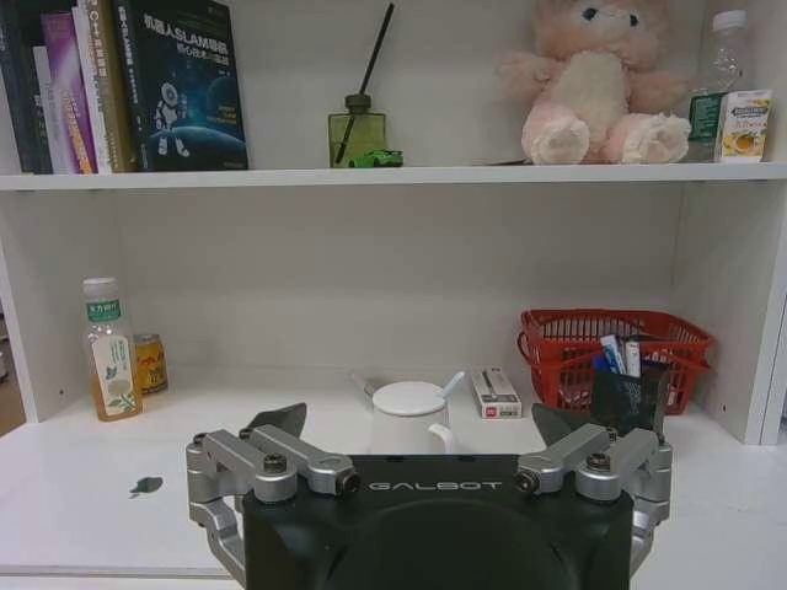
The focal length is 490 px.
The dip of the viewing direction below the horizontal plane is 12°.
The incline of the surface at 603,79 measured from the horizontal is 64°.
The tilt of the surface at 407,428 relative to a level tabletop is 88°.
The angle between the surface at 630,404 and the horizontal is 89°.
